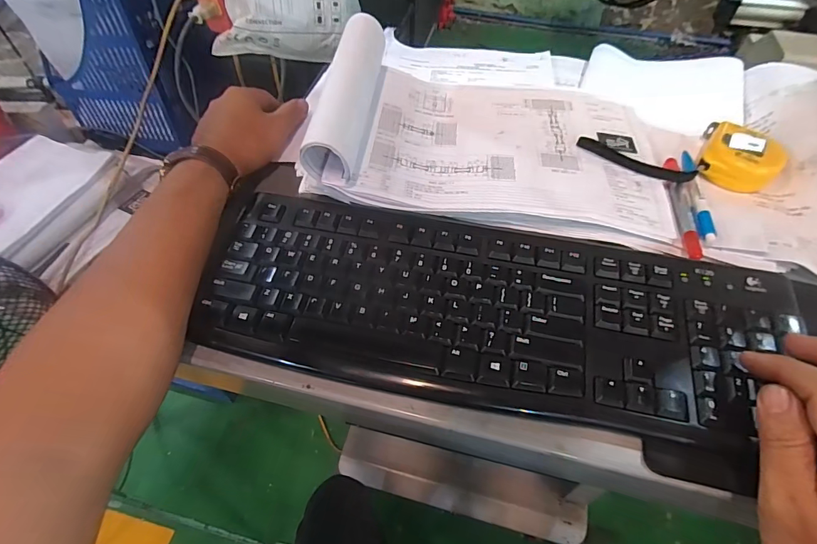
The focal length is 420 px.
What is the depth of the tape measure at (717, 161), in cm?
39.4
